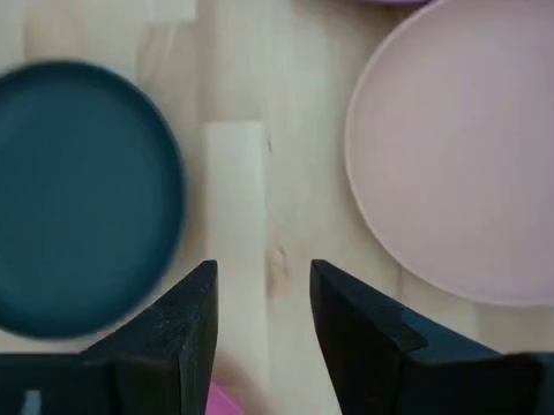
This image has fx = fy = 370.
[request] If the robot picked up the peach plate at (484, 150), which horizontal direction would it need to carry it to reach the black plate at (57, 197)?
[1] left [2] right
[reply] [1]
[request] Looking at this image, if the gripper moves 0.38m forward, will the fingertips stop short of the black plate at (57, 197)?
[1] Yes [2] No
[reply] [2]
